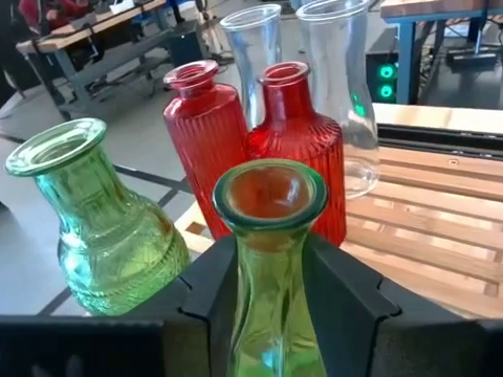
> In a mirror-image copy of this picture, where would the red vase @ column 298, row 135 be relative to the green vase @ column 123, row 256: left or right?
left
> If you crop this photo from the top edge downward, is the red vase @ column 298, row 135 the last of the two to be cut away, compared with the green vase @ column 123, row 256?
no
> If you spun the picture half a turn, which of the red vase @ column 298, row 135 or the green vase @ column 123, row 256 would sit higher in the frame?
the green vase
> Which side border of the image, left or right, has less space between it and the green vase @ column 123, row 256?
left
